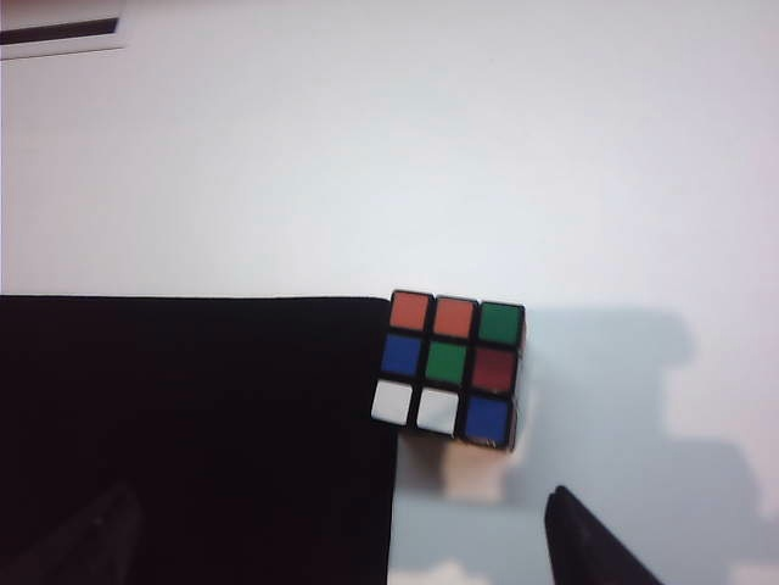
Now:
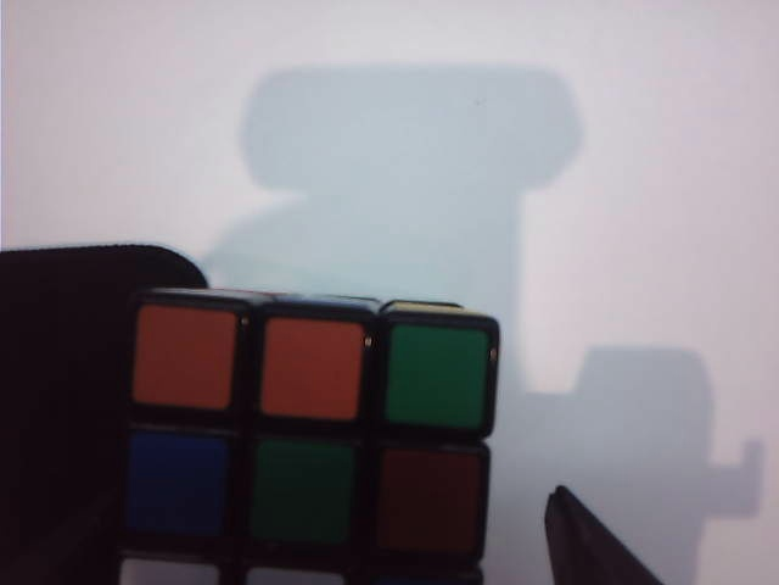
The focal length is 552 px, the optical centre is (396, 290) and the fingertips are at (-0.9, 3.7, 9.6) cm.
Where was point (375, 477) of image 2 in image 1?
[473, 359]
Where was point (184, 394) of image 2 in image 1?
[407, 324]
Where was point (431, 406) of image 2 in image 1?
[496, 335]
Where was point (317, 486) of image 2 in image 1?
[451, 360]
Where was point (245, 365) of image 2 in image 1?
[429, 315]
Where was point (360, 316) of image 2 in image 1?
[471, 300]
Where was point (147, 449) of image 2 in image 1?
[392, 341]
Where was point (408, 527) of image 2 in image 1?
[484, 379]
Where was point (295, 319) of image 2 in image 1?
[448, 300]
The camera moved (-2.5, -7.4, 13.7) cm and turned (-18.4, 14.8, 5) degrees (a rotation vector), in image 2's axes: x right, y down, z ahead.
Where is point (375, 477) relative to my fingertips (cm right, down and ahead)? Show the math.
In image 1: (473, 359)
Lens distortion: small
With the camera's turn undone = (473, 359) rotated by (18.4, -14.8, -5) degrees = (326, 178)
Shift in y = 178 - 477 = -299 px
Pixels from centre = 178 - 290 = -112 px
Depth = (focal length * move down - pixels from centre * move ahead) / shift = (552 * (-7.4) - (-112) * 13.7) / (-299) = (-4084.8 - (-1534.4)) / (-299) = -2550.4 / (-299) = 8.5 cm
Right of the camera = (x - centre x) * depth / focal length = (375 - 396) * 8.5 / 552 = -0.3 cm
Down from the camera = (y - centre y) * depth / focal length = (477 - 290) * 8.5 / 552 = 2.9 cm
Offset = (right, down, depth) - fingertips = (-0.3, 2.9, 8.5) - (-0.9, 3.7, 9.6) = (0.6, -0.8, -1.1) cm
Between the fingers? maybe
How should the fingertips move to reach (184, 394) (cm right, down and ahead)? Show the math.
In image 1: (407, 324)
Lens distortion: small
With the camera's turn undone = (407, 324) rotated by (18.4, -14.8, -5) degrees = (254, 146)
Shift in y = 146 - 394 = -248 px
Pixels from centre = 146 - 290 = -144 px
Depth = (focal length * move down - pixels from centre * move ahead) / shift = (552 * (-7.4) - (-144) * 13.7) / (-248) = (-4084.8 - (-1972.8)) / (-248) = -2112 / (-248) = 8.5 cm
Right of the camera = (x - centre x) * depth / focal length = (184 - 396) * 8.5 / 552 = -3.3 cm
Down from the camera = (y - centre y) * depth / focal length = (394 - 290) * 8.5 / 552 = 1.6 cm
Offset = (right, down, depth) - fingertips = (-3.3, 1.6, 8.5) - (-0.9, 3.7, 9.6) = (-2.4, -2.1, -1.1) cm
Between the fingers? no
